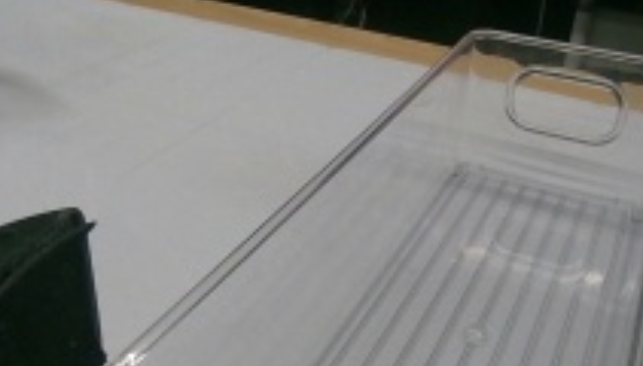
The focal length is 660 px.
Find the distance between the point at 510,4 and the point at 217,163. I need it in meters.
My estimate is 1.594 meters.
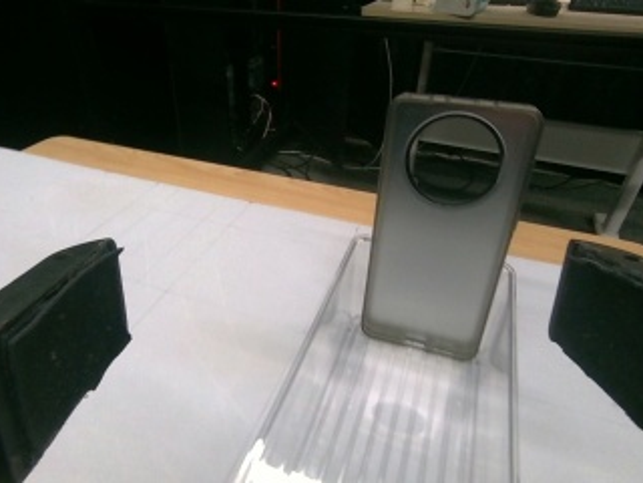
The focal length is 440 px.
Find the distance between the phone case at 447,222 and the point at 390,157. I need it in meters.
My estimate is 0.051 meters.
